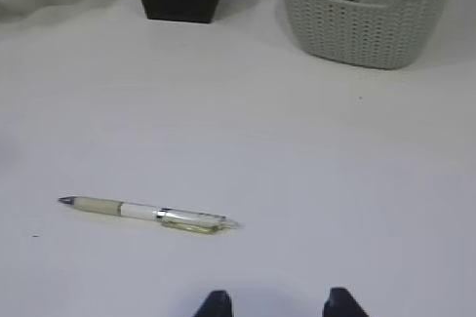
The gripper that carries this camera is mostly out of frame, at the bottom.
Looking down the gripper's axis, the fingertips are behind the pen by 0.245 meters.
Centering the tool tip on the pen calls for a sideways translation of 0.096 meters to the left.
